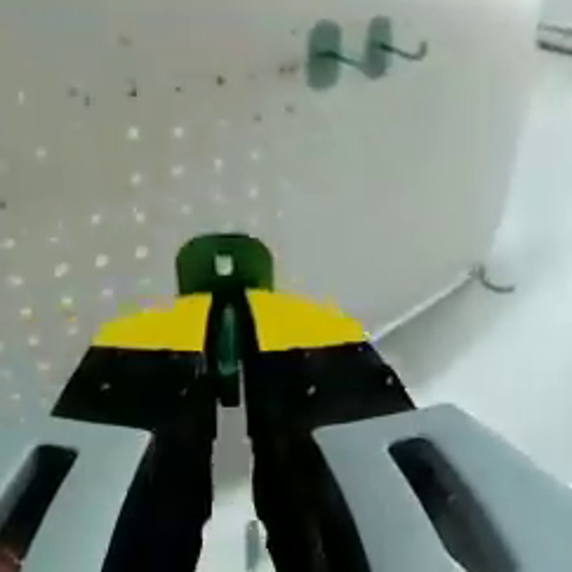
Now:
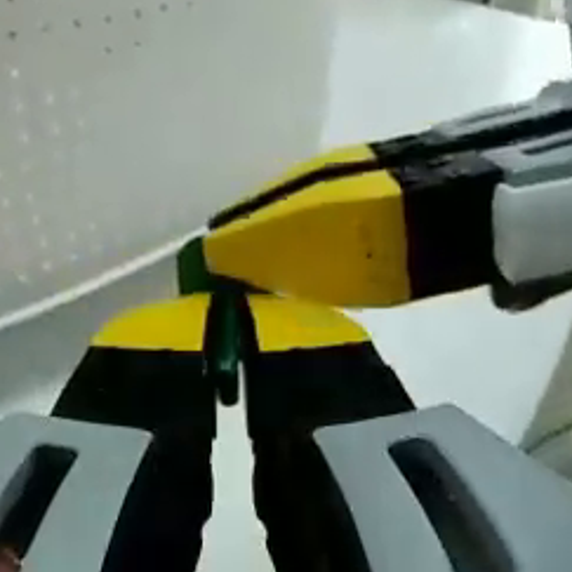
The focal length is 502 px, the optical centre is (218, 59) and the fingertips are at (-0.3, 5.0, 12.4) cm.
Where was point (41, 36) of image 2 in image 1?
[259, 141]
